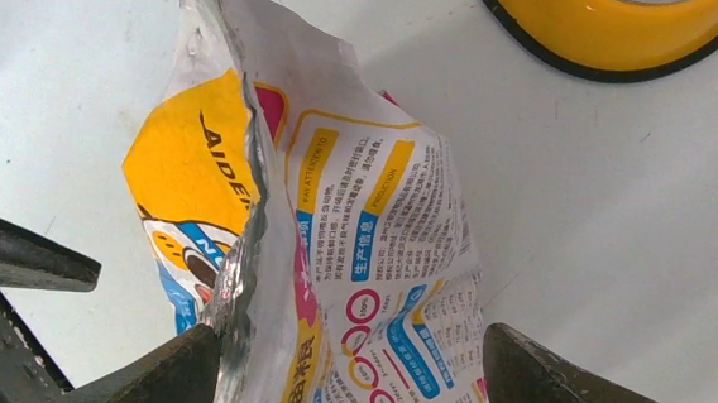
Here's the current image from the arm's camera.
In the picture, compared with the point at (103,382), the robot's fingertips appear higher.
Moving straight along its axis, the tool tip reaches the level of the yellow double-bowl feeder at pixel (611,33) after 27 centimetres.
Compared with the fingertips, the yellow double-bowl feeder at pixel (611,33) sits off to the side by 17 centimetres to the right.
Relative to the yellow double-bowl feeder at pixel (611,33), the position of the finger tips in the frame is lower.
